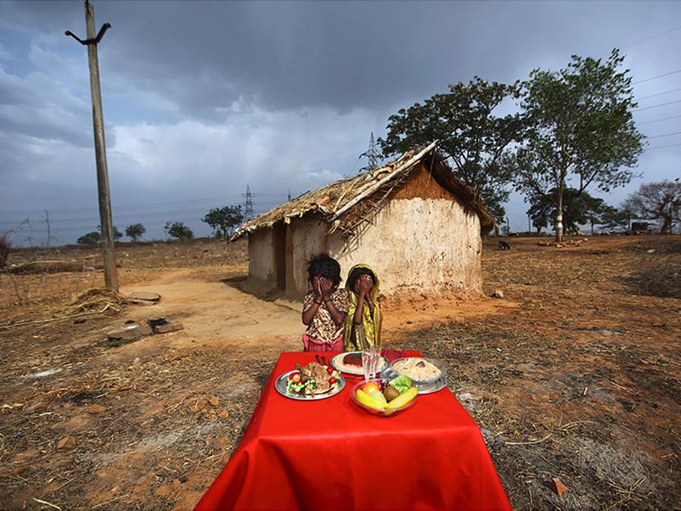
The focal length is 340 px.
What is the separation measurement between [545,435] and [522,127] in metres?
21.2

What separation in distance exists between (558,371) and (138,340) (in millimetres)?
6925

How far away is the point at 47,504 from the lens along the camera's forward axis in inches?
98.0

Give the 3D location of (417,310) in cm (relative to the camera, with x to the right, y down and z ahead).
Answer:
(188, 133, 805)

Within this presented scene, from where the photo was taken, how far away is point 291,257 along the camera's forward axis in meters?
9.54

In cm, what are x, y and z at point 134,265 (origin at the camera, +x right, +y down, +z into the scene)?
(-1306, 64, 2174)

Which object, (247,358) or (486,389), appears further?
(247,358)

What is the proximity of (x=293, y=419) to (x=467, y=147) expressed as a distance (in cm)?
2172

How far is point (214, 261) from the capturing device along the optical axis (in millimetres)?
23259

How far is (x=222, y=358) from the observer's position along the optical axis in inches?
212

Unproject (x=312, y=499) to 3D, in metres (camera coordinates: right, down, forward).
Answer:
(-0.14, 1.28, 1.76)

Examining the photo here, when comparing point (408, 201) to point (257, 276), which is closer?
point (408, 201)

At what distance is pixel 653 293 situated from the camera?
9361mm

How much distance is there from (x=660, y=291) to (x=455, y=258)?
6.26m

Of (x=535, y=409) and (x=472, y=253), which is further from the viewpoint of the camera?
(x=472, y=253)

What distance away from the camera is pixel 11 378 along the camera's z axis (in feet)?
15.7

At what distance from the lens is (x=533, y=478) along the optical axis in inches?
101

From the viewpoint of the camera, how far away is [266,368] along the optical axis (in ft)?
15.8

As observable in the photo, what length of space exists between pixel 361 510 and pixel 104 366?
4.93 m

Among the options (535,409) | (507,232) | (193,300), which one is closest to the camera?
(535,409)

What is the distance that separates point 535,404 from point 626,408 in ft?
2.91

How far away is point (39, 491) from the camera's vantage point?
8.60 ft

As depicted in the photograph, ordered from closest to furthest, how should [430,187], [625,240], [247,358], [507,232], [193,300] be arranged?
[247,358], [430,187], [193,300], [625,240], [507,232]
